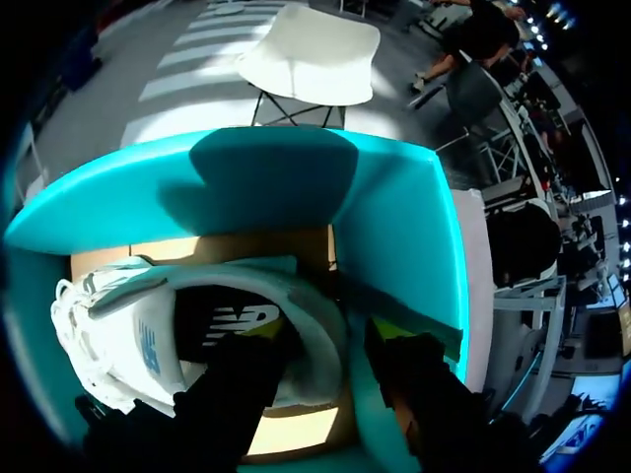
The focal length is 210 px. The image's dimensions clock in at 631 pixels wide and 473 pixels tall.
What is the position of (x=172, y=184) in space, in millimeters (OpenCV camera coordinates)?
(-68, -25, 68)

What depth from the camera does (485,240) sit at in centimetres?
30.7

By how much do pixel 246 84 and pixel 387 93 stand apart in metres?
1.114

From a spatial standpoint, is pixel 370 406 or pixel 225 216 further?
pixel 370 406

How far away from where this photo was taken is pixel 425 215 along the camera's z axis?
0.087 meters

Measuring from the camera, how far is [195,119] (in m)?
0.861

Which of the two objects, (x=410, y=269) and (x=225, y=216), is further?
(x=225, y=216)

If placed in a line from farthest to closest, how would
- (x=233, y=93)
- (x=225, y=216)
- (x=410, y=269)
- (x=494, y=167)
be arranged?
(x=494, y=167)
(x=233, y=93)
(x=225, y=216)
(x=410, y=269)

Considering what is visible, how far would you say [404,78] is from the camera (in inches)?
59.23

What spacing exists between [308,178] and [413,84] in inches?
90.61

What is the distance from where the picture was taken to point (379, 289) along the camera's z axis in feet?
0.430

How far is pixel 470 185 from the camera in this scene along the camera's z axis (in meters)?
1.544

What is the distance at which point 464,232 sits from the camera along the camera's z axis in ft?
0.937

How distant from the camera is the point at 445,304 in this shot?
3.13 inches

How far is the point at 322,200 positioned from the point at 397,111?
1677 mm

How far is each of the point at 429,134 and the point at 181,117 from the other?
182.5 centimetres

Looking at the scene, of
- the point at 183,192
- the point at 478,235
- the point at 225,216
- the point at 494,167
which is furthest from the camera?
the point at 494,167

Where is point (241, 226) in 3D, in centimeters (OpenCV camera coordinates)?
(-6.9, -1.3, 15.3)

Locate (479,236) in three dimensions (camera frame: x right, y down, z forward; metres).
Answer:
(0.268, -0.010, 0.301)

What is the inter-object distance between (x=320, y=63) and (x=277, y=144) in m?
1.040

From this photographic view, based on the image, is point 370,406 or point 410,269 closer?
point 410,269

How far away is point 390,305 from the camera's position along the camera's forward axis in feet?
0.392

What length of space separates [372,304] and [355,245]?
1.82 inches
